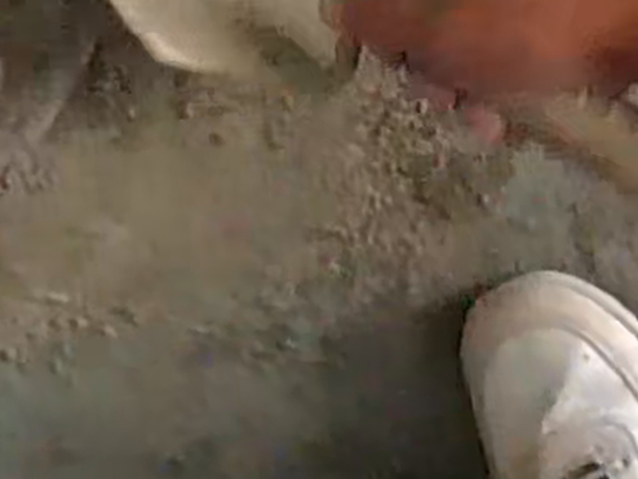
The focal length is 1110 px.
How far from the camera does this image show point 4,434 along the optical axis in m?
0.58

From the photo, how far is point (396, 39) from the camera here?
41.0 cm

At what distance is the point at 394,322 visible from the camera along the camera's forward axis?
21.82 inches

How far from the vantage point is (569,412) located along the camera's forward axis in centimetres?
50.2

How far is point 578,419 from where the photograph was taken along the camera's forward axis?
0.50m

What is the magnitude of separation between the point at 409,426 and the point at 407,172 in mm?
127

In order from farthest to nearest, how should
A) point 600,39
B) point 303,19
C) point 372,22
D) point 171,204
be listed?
point 171,204 → point 303,19 → point 372,22 → point 600,39

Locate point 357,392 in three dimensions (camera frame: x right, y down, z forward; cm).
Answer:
(2.0, 7.7, 56.2)

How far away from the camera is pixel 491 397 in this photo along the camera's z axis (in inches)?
20.22

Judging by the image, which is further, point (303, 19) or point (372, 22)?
point (303, 19)

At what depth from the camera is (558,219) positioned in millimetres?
538

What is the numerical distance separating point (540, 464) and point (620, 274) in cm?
10.5

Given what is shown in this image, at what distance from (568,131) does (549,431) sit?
0.16 m

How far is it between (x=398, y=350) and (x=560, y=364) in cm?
8.6

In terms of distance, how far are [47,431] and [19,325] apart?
5.5 cm

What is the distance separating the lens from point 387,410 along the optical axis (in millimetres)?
559

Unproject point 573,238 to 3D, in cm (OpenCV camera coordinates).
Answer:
(12.6, 0.0, 53.9)

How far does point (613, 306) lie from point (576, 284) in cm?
2.2

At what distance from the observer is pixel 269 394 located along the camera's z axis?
56.9 centimetres

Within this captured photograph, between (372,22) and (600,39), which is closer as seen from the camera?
(600,39)

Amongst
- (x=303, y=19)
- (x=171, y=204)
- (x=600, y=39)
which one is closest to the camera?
(x=600, y=39)

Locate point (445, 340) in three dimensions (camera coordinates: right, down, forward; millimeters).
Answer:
(63, 50, 550)
